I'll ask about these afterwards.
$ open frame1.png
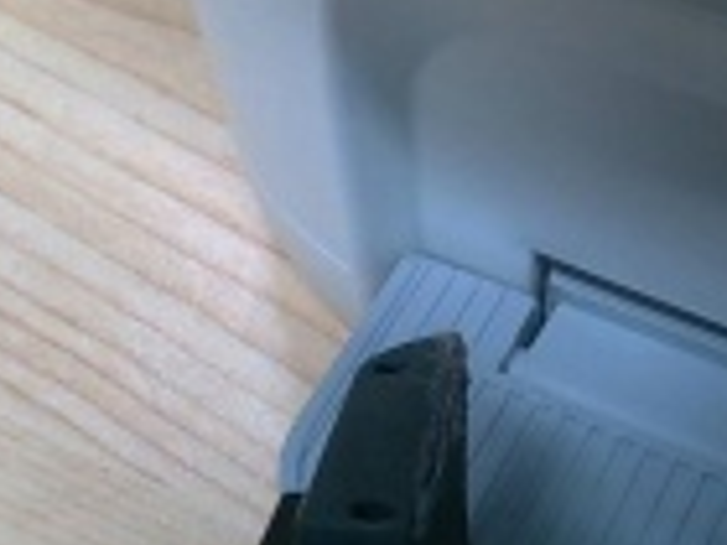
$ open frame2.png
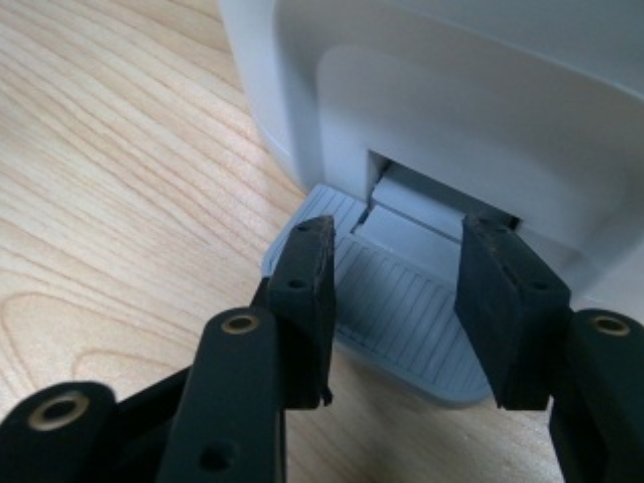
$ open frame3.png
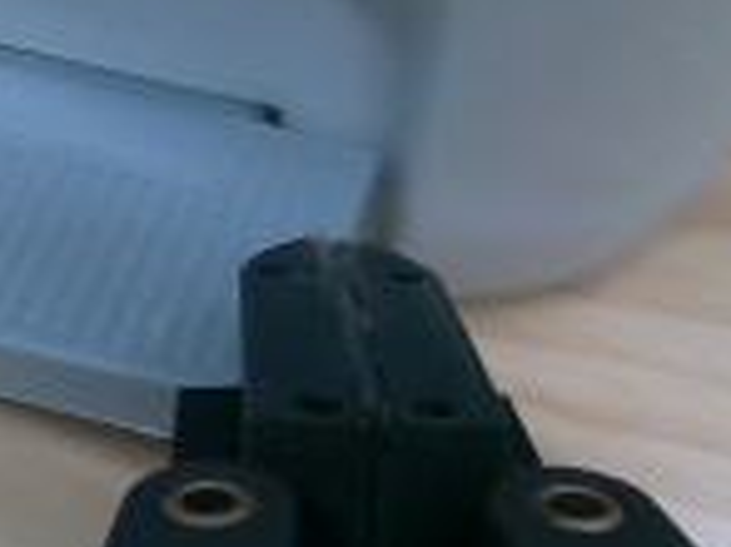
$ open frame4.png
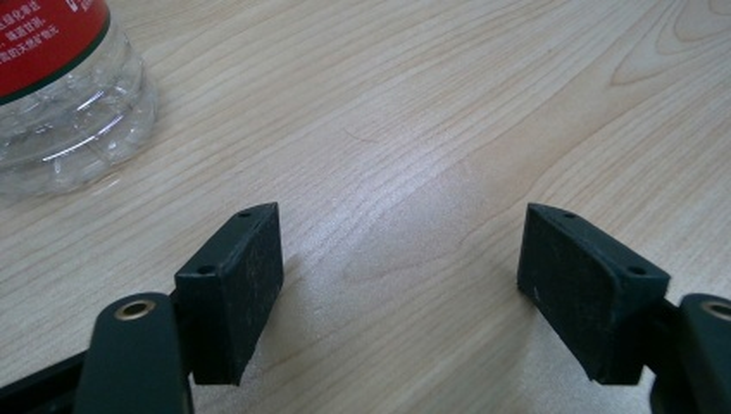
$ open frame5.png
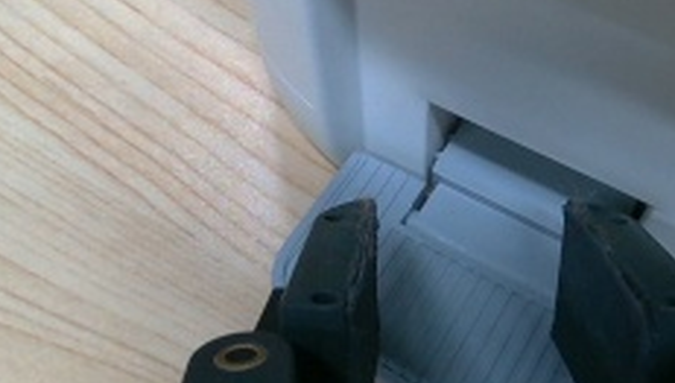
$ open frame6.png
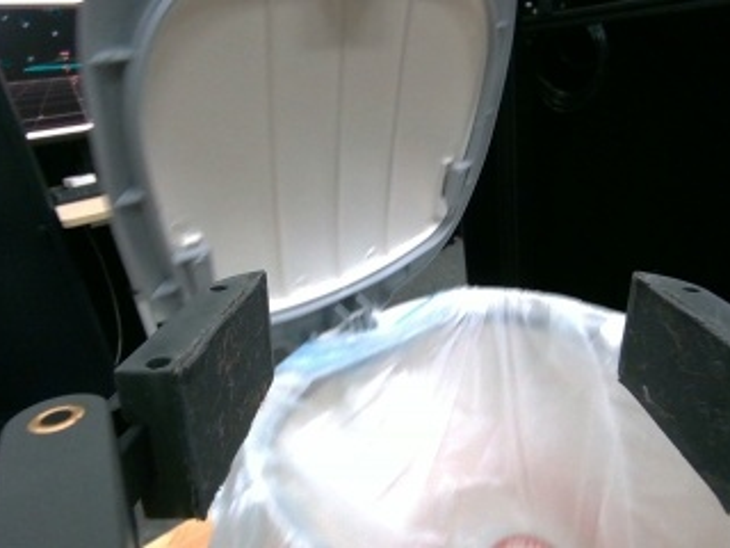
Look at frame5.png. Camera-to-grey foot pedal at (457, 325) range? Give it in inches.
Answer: Approximately 4.2 inches.
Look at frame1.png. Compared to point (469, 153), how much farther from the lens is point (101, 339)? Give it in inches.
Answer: 1.8 inches behind.
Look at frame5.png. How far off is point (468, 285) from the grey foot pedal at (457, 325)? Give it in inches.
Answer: About 0.3 inches, straight-line.
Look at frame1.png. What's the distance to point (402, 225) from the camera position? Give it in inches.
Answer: Maybe 4.6 inches.
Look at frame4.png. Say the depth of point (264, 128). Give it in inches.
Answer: I'd estimate 5.2 inches.
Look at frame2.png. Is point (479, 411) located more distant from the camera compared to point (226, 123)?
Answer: Nope.
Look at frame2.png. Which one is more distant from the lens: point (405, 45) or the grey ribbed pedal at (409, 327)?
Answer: The farther one is the grey ribbed pedal at (409, 327).
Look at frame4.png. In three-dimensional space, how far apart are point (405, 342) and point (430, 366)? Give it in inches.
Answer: It's about 0.3 inches.
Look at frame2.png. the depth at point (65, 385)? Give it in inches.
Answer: Around 2.4 inches.
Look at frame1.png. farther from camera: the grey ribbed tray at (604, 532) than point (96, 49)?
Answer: Nope.
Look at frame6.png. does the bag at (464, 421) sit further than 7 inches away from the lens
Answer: Yep.
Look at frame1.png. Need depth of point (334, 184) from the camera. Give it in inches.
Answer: Maybe 4.9 inches.
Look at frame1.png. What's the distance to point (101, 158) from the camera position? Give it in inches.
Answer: That's 7.2 inches.
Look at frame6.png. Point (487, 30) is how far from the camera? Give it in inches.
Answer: Its depth is about 9.2 inches.
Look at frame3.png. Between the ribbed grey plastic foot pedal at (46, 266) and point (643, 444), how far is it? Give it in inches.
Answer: approx 3.1 inches
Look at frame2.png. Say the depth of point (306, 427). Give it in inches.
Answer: 4.2 inches.
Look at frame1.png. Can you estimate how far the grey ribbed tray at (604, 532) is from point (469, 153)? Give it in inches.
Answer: 1.6 inches
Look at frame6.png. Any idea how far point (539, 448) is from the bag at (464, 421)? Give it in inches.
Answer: Roughly 1.9 inches.
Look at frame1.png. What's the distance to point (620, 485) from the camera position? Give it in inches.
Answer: Depth: 4.0 inches.
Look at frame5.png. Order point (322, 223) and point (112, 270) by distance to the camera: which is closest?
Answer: point (322, 223)
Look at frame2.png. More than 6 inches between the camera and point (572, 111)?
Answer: Nope.
